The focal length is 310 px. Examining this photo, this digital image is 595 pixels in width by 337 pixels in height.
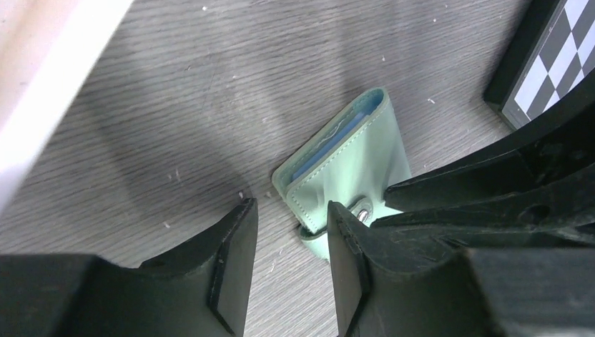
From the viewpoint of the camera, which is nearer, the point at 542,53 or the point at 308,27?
the point at 308,27

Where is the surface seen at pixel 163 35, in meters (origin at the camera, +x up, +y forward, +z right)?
(0.045, 0.103, -0.045)

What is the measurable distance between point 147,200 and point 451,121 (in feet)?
0.70

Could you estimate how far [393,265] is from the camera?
0.239 feet

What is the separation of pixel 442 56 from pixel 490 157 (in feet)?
0.28

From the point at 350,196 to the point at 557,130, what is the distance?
94mm

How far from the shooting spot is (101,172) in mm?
107

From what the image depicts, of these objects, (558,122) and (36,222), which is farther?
(558,122)

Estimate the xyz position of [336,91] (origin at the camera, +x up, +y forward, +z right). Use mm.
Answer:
(39, 156, 20)

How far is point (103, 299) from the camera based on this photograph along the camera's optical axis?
3.6cm

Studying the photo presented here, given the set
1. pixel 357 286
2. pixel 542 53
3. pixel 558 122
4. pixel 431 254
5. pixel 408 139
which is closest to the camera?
pixel 357 286

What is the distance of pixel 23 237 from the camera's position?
0.10m

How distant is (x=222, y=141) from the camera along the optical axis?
0.13 meters

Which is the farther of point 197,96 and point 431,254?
point 431,254

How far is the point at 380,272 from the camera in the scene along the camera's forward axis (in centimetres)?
6.4

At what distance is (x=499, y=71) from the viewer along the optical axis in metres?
0.24

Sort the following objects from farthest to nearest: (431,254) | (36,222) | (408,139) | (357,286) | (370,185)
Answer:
(408,139), (370,185), (431,254), (36,222), (357,286)

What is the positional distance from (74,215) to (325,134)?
0.11 meters

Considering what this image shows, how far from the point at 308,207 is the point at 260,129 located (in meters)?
0.05

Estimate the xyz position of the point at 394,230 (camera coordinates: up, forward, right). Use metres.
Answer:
(-0.030, 0.150, 0.047)

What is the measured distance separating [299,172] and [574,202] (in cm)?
10.3

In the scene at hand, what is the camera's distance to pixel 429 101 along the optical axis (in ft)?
0.68

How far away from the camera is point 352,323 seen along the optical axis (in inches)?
3.18
